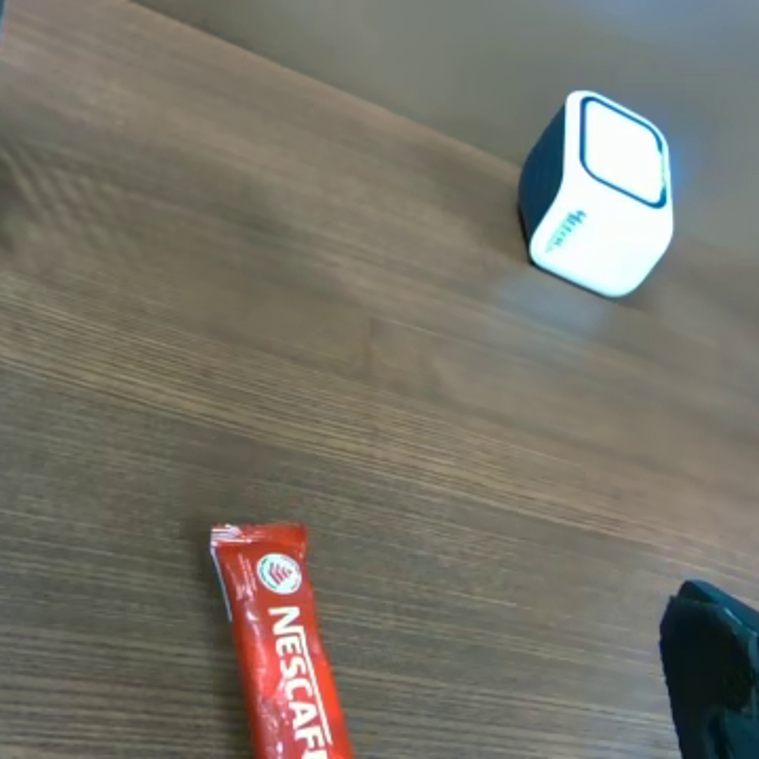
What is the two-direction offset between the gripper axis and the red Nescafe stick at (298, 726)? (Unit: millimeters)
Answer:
left by 4 millimeters and down by 96 millimeters
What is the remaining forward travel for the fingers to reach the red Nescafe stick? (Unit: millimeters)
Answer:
56 millimeters
